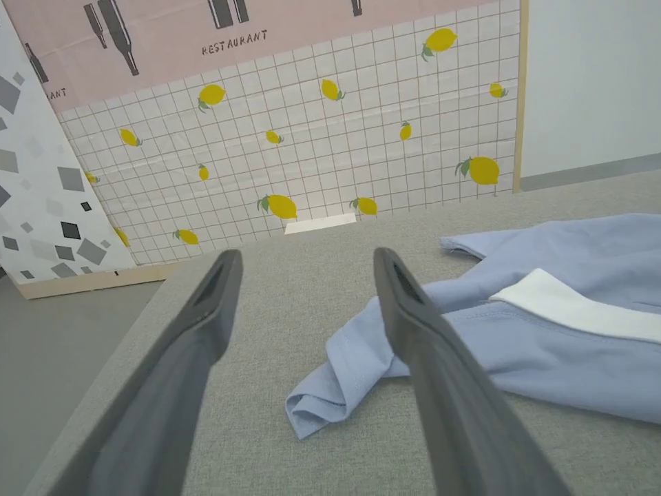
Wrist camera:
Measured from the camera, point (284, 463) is 0.23 m away.
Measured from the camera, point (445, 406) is 0.07 m away.
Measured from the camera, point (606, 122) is 1.11 m away.
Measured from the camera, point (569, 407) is 0.23 m away.
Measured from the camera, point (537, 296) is 0.27 m away.
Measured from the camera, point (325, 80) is 0.85 m away.
